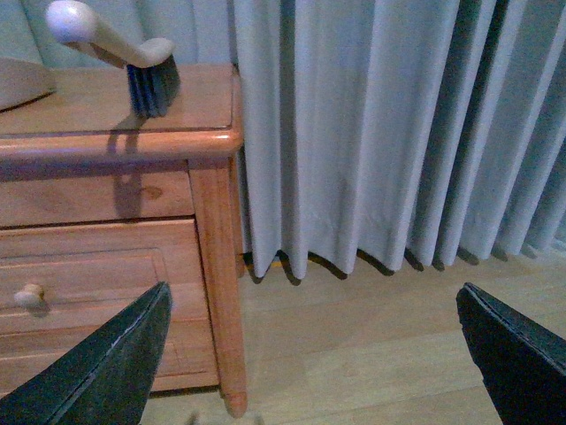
Query: For the fingertips to meet the pale handle located at 30,297, what sideways, vertical and forward/back shift is required (millimetres)? Reply in plain English.
Result: 283mm left, 196mm down and 208mm forward to reach the pale handle located at 30,297.
